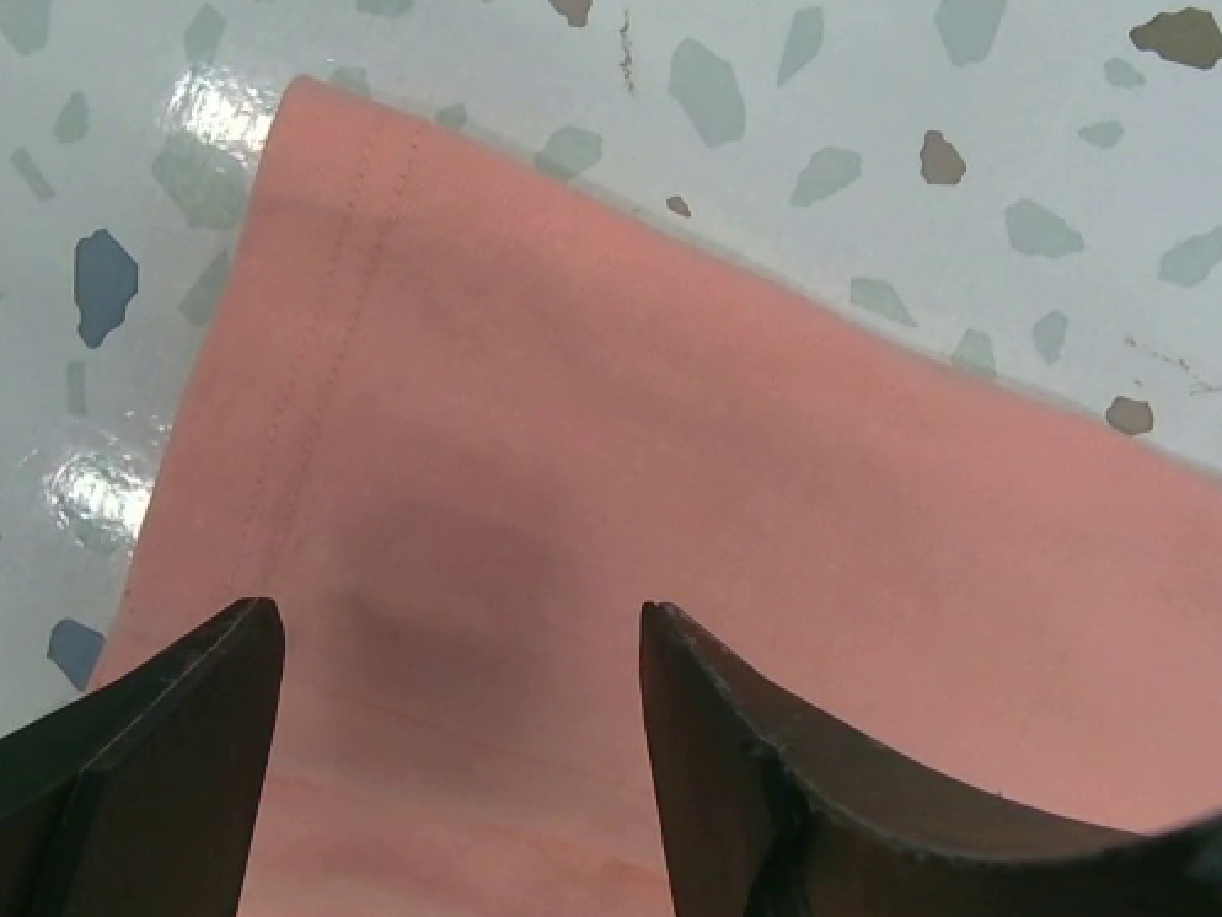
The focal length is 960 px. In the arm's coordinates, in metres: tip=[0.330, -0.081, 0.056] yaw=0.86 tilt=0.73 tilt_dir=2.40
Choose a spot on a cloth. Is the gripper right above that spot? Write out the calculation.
Cloth: at (485, 419)
Going straight down, the gripper lands at: (460, 563)
Error right in the picture ~ 0.004 m
Error up in the picture ~ 0.029 m
Picture right, in the arm's axes = (cos(yaw), sin(yaw)) = (cos(0.86), sin(0.86)) = (0.652, 0.758)
Picture up, in the arm's axes = (-sin(yaw), cos(yaw)) = (-0.758, 0.652)
Move = error right * picture right + error up * picture up = 0.004 * (0.652, 0.758) + 0.029 * (-0.758, 0.652) = (-0.019, 0.022) m
New position = tip + move = (0.330, -0.081) + (-0.019, 0.022) = (0.311, -0.059) m
Length of the move = sqrt((-0.019)**2 + 0.022**2) = 0.029 m
Lined up (within 0.02 m)? 0.029 >= 0.02, so no
